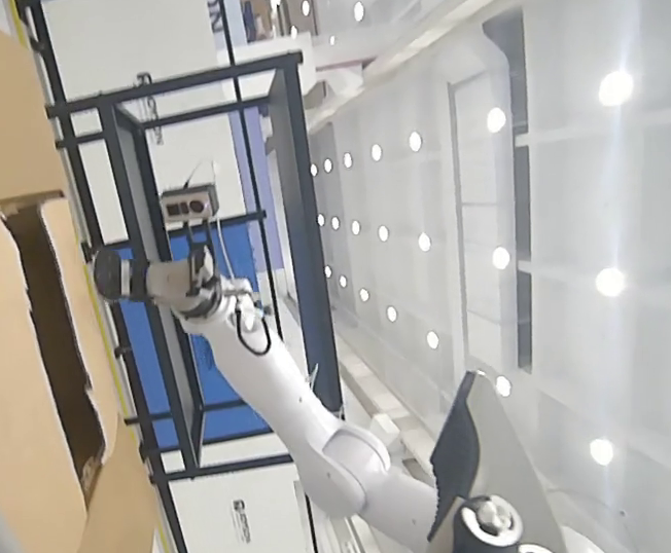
the spot at (448,290) camera range: 632 cm
the spot at (84,175) camera range: 305 cm
sensor-to-spot at (33,268) distance: 37 cm
distance from the spot at (33,268) to the spot at (631,502): 573 cm
nearer item, the spot at (151,191) vs the spot at (553,172): The spot at (151,191)
nearer to lens (the spot at (243,512) / the spot at (631,502)): The spot at (243,512)
point-to-point distance the spot at (84,175)–the spot at (553,172): 413 cm
measured distance the spot at (448,290) to the spot at (151,191): 542 cm
